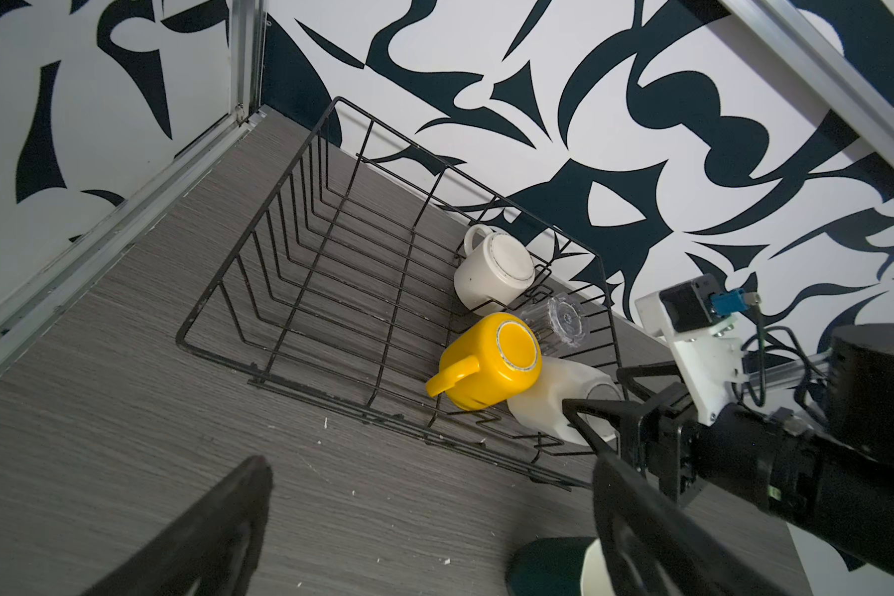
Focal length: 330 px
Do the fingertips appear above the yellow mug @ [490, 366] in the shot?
no
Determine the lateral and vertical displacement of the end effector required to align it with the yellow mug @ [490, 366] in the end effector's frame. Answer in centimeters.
6.3 centimeters right / 11.8 centimeters down
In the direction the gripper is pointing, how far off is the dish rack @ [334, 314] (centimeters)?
27.6 centimeters
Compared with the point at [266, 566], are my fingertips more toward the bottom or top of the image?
top
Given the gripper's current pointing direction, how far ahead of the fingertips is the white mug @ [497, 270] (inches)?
12.4 inches
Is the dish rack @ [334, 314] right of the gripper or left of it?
left
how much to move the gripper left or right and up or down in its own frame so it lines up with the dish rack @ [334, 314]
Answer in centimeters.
10.7 centimeters left / 11.6 centimeters down
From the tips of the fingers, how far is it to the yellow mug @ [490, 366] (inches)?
9.1 inches
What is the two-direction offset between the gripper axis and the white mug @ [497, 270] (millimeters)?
90 millimeters right / 80 millimeters down
